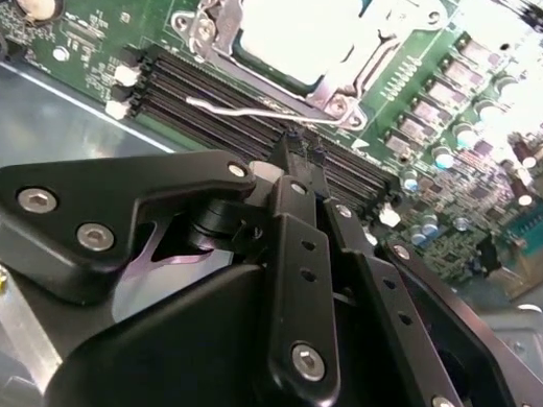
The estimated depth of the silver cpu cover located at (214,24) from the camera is 17.8 centimetres.
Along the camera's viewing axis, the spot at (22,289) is 6.7 centimetres out.
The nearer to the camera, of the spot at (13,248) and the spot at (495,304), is the spot at (13,248).
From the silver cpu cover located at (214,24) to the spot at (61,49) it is 8.6 centimetres.
